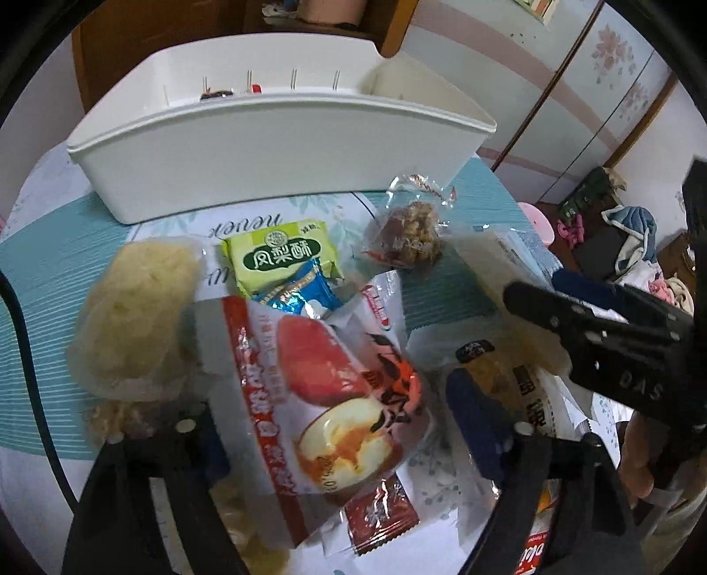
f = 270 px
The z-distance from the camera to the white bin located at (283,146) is 0.138 metres.
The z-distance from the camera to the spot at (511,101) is 0.728 metres.
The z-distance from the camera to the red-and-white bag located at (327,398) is 0.076 metres.
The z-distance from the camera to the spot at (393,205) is 0.205 metres.
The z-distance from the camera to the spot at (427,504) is 0.116 metres.
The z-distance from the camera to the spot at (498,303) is 0.140 metres.
